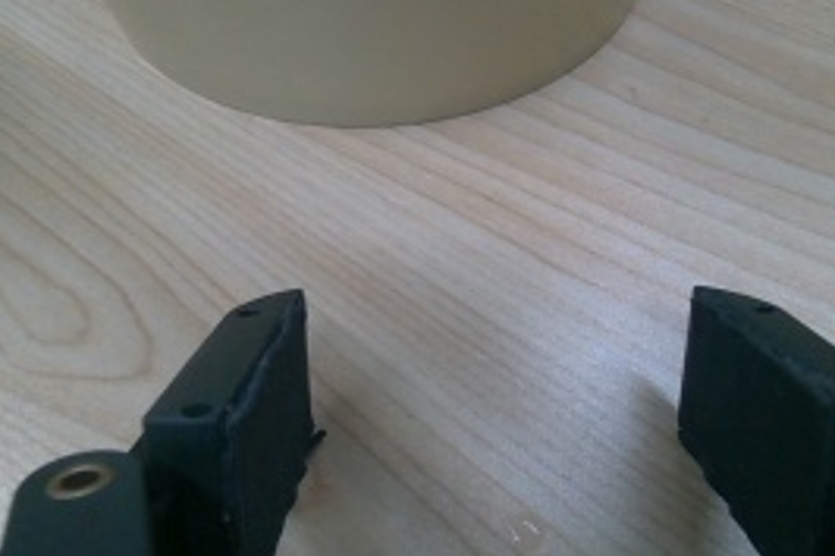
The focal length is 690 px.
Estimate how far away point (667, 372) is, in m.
0.113
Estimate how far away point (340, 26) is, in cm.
11.9
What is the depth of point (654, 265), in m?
0.124
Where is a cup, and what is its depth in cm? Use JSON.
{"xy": [324, 17], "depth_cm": 11.7}
